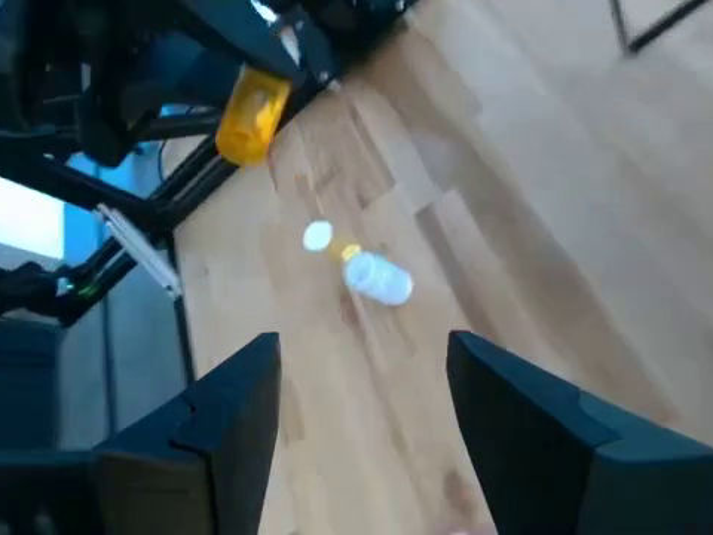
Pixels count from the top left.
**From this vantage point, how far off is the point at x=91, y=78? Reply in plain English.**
The point at x=91, y=78 is at a depth of 0.199 metres.

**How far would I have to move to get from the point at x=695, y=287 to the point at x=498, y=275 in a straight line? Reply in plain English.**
The point at x=498, y=275 lies at a distance from the point at x=695, y=287 of about 0.125 metres.

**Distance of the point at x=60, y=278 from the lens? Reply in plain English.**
The distance between the lens and the point at x=60, y=278 is 0.738 metres.

